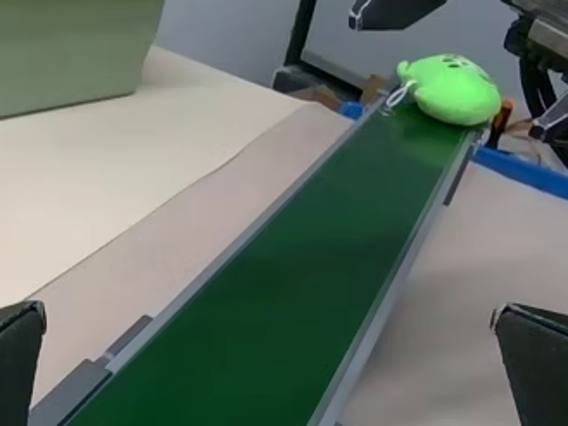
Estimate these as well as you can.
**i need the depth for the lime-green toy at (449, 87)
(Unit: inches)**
About 24.7 in.

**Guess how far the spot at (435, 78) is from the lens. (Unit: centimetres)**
The camera is 63.4 cm from the spot at (435, 78).

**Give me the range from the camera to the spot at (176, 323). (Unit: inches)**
11.6 in, roughly.

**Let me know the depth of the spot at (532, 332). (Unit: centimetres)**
9.7 cm, roughly.

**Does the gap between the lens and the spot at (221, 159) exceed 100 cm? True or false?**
false

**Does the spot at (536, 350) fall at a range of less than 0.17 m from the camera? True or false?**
true

